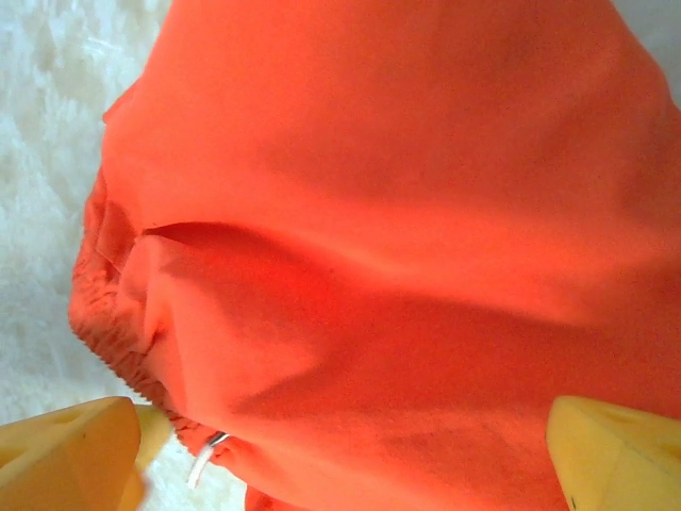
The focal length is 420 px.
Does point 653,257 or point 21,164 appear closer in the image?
point 653,257

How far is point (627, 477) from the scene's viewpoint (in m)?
0.070

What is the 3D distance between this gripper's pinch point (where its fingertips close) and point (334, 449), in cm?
5.8

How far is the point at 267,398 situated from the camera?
0.503ft

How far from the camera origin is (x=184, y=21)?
15.5cm

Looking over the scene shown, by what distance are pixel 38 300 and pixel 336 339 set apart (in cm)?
40.2

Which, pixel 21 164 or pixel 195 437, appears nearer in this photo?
pixel 195 437

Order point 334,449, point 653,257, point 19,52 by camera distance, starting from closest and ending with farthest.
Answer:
point 653,257
point 334,449
point 19,52

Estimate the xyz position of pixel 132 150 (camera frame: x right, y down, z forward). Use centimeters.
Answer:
(-9.0, -4.8, 18.1)

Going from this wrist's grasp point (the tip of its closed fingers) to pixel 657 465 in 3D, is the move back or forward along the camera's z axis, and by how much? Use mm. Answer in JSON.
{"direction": "back", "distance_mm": 29}

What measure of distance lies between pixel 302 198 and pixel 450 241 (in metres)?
0.056

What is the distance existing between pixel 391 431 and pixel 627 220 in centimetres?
9.8

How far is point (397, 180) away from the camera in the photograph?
146mm

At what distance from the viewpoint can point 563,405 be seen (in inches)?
3.51

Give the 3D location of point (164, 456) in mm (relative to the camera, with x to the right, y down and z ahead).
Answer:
(-137, 152, 322)

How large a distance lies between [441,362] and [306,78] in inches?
4.33

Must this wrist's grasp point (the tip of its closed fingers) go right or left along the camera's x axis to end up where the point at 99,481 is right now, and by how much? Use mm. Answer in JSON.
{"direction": "left", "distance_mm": 47}

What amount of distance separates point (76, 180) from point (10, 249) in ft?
0.595

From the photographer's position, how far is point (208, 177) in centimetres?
16.9

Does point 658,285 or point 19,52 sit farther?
point 19,52

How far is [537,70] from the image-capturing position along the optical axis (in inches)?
5.15

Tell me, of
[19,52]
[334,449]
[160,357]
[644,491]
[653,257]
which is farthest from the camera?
[19,52]

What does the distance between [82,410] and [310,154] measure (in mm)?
106

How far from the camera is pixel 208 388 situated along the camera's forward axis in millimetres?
161

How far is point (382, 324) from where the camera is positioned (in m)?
0.156

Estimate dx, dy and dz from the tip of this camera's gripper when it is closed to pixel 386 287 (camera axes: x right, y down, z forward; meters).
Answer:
(0.017, -0.025, 0.065)

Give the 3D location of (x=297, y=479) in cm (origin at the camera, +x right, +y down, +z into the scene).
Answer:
(-1.8, 9.0, 17.0)
